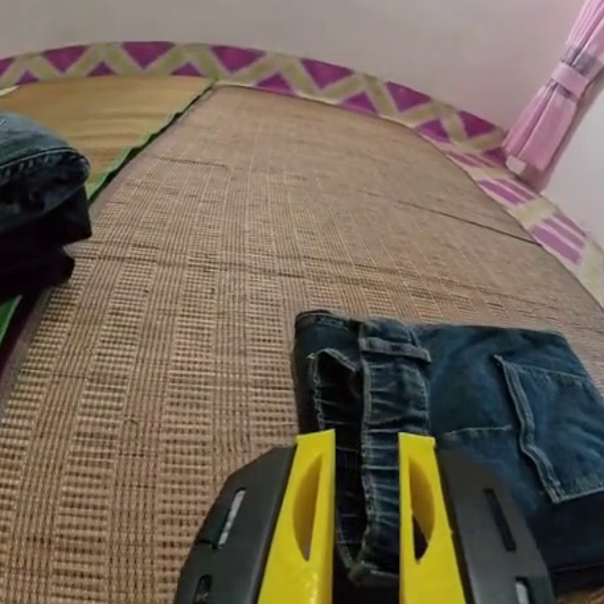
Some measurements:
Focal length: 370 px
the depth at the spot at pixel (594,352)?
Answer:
520 mm
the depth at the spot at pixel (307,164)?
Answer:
855 mm
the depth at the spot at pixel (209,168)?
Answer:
710 mm
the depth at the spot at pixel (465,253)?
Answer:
671 mm
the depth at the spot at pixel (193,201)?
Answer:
580 mm
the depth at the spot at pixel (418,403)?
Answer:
263 mm
